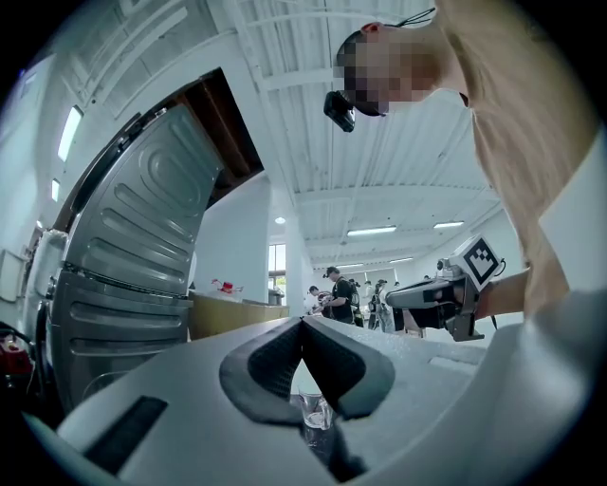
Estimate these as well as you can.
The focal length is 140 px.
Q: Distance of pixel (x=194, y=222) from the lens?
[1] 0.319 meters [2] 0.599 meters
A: [2] 0.599 meters
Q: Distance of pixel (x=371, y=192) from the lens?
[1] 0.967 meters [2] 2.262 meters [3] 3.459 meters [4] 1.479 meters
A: [2] 2.262 meters
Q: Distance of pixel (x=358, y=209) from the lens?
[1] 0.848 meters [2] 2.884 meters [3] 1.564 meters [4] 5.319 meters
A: [2] 2.884 meters
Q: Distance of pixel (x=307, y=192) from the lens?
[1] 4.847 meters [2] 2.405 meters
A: [2] 2.405 meters
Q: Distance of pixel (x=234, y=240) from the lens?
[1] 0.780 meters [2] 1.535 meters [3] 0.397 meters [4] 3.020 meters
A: [2] 1.535 meters
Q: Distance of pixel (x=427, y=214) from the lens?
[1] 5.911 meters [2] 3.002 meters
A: [2] 3.002 meters
